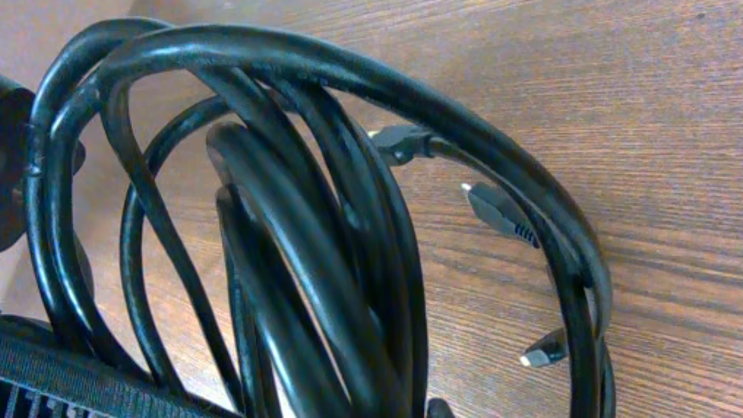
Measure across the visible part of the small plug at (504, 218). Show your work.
True size: about 4.1 cm
Edges: (472, 186), (531, 244)
Size in pixels = sqrt((531 - 472)^2 + (244 - 186)^2) = 83 px
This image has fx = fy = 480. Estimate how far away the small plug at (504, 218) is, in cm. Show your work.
Depth = focal length * true size / size in pixels = 480 * 4.1 / 83 = 23.7 cm
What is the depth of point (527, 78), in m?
0.258
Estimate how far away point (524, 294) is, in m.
0.219
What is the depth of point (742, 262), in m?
0.172
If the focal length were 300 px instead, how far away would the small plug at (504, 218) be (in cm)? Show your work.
Depth = focal length * true size / size in pixels = 300 * 4.1 / 83 = 14.8 cm
